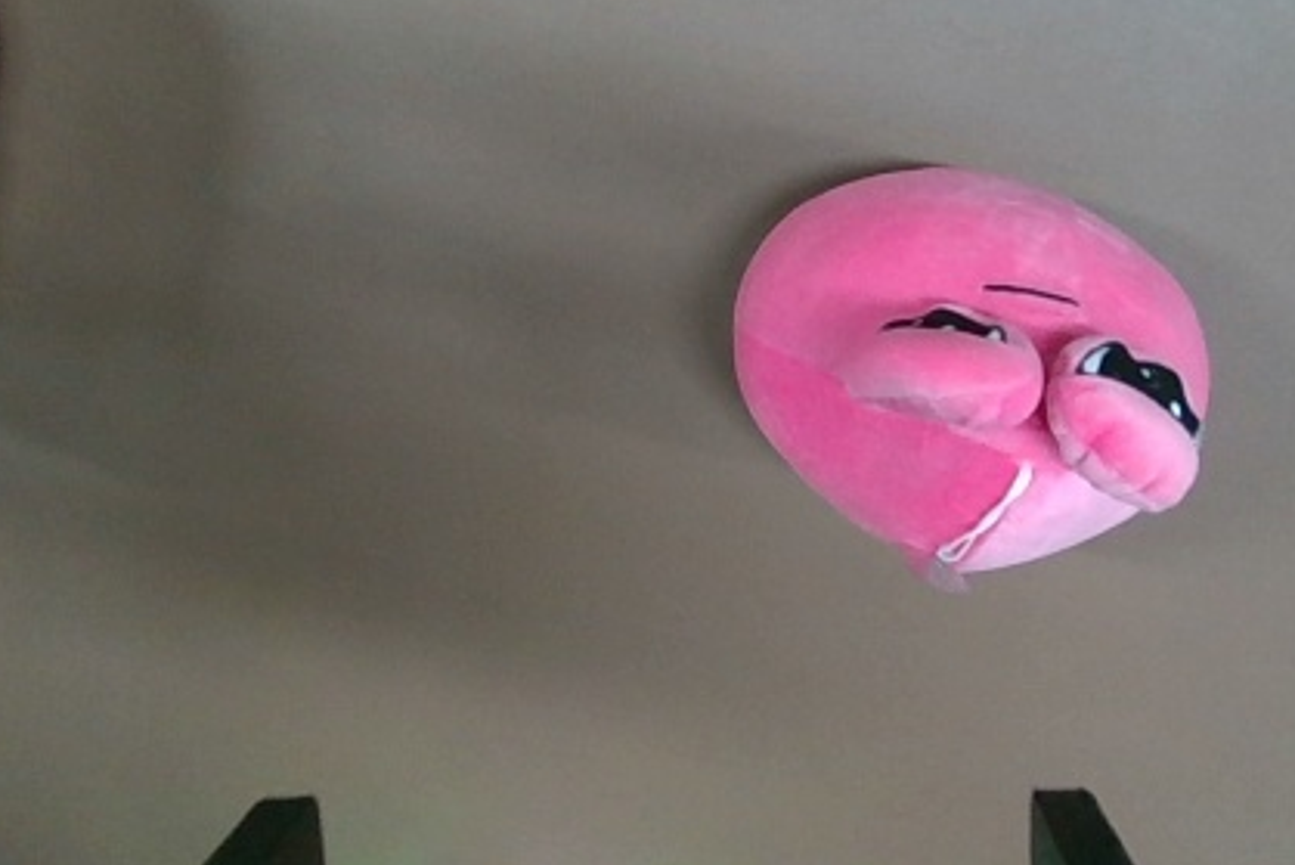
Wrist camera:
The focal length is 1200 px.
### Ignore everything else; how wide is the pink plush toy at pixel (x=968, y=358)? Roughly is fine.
7 in

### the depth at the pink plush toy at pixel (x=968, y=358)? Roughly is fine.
14 in

